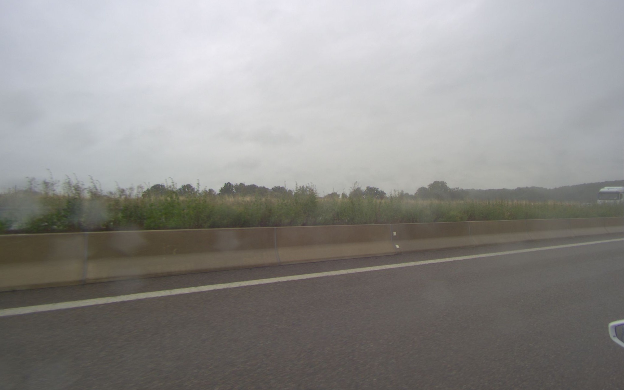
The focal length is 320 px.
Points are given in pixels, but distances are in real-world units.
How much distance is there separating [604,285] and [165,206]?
8683mm

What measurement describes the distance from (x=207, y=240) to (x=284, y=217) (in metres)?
2.17

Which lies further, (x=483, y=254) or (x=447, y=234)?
(x=447, y=234)

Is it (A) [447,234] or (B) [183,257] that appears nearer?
(B) [183,257]

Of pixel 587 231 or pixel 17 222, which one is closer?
pixel 17 222

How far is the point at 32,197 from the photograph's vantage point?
242 inches

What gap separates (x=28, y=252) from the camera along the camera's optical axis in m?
5.08

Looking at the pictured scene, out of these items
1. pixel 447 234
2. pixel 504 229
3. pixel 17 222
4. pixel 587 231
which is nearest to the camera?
pixel 17 222

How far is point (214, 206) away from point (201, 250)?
1.16 meters

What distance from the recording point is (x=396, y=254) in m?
8.47

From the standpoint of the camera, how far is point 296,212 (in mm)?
8181

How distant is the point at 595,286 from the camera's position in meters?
5.68

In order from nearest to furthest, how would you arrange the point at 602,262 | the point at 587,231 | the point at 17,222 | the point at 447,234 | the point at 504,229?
the point at 17,222 → the point at 602,262 → the point at 447,234 → the point at 504,229 → the point at 587,231

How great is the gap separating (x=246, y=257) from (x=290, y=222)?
158cm

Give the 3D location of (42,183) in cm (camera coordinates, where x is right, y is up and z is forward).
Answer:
(-525, 26, 618)

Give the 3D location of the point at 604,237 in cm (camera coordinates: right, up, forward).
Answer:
(1201, -158, 1325)

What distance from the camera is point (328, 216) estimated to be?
891 centimetres

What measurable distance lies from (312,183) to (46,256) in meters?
5.67

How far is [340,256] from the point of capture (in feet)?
25.8

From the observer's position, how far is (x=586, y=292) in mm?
5305

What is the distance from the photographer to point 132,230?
5.86 m

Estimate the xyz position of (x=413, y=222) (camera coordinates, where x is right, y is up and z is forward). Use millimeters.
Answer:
(2955, -720, 9514)

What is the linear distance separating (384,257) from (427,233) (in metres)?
2.38
